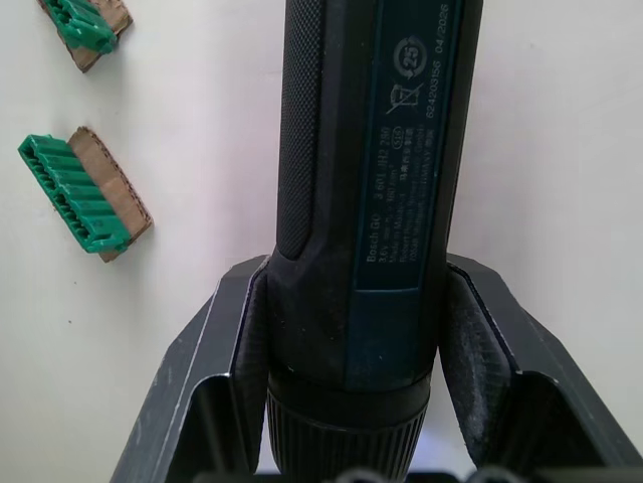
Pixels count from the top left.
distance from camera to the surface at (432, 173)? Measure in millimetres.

~66 mm

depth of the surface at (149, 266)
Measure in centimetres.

~13 cm

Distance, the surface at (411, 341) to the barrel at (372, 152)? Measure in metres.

~0.04 m

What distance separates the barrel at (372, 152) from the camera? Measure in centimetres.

~6 cm

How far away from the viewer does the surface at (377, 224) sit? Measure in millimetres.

~66 mm

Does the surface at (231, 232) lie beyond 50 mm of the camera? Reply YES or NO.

YES

